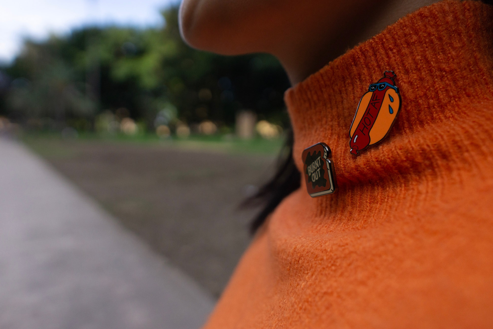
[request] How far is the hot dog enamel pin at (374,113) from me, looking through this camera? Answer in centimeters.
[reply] 15.3
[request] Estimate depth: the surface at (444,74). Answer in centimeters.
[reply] 15.1
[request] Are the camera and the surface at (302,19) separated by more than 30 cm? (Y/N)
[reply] N.
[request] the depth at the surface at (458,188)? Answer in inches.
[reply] 5.8
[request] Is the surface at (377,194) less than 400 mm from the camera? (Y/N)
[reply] Y.
